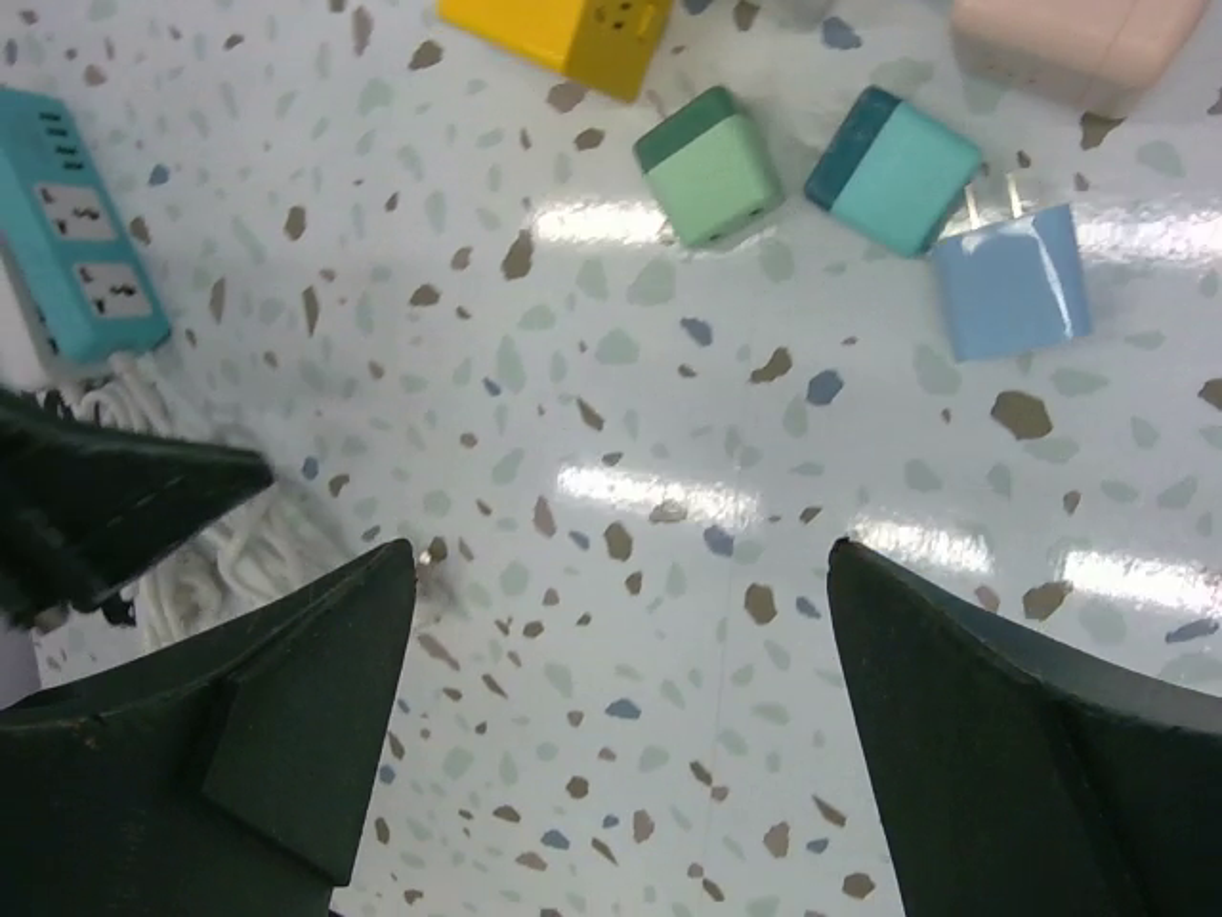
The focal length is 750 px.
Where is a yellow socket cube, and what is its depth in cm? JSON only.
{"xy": [564, 35], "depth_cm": 24.7}
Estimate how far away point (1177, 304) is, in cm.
24.2
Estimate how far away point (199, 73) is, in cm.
39.9
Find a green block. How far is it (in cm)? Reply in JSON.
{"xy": [711, 169], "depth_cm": 26.9}
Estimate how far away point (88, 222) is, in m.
0.438
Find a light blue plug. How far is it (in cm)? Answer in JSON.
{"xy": [1012, 277], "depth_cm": 23.6}
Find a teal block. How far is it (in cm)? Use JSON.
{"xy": [894, 169], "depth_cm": 24.4}
